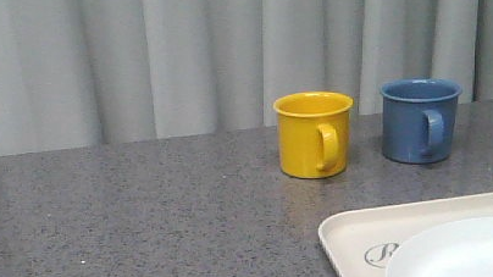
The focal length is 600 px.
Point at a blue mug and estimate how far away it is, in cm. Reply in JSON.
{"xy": [419, 106], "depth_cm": 56.3}
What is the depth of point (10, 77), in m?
0.682
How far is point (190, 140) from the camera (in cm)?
71.9
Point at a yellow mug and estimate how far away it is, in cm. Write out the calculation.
Position in the image: (313, 118)
Endpoints: (278, 134), (348, 134)
Size in the image = 348 − 278 = 70 px
Physical size ≈ 6.6 cm
Distance = focal length × physical size ÷ size in the image = 600 × 6.6 ÷ 70 = 56.6 cm
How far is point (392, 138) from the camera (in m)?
0.601
